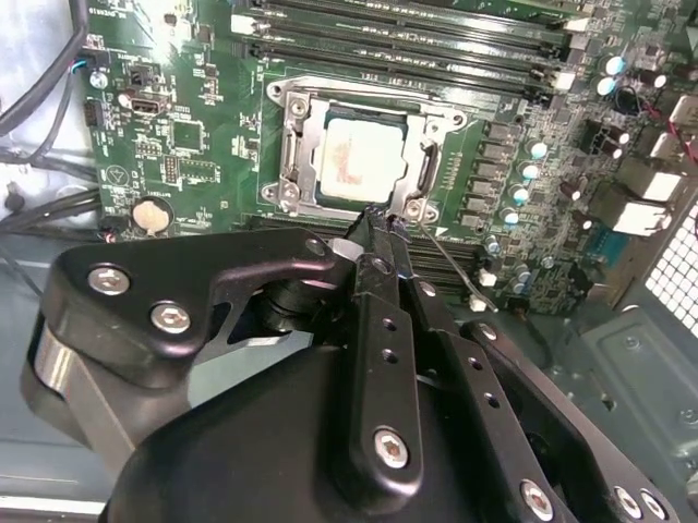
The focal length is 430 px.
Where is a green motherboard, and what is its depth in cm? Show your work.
Location: (509, 104)
Endpoints: (96, 156), (689, 156)
Apparent size = 689 - 96 = 593 px
Physical size ~ 31.0 cm
Distance from the camera = focal length * physical size / apparent size = 430 * 31.0 / 593 = 22.5 cm
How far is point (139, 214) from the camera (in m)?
0.245
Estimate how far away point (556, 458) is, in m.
0.091
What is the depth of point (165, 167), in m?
0.237
